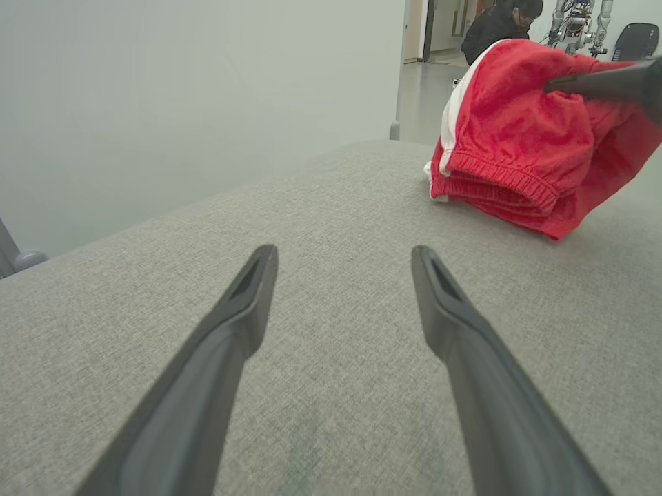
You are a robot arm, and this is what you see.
Q: Work out how far the garment located at (527, 145) is from the camera's viewpoint. Answer in inches. Roughly is fine.
A: around 10 inches
Q: Depth reading at the spot at pixel (647, 280) in inches? Roughly is fine.
A: around 9 inches
Q: Am I right that the spot at pixel (558, 67) is closer to the camera than the spot at pixel (605, 390), or not?
A: no
Q: In this image, which is closer: the spot at pixel (156, 127) or the spot at pixel (246, 388)?
A: the spot at pixel (246, 388)
Q: In the actual world, the spot at pixel (156, 127) is how far from the garment located at (527, 145) in inches? Roughly is fine.
A: around 22 inches
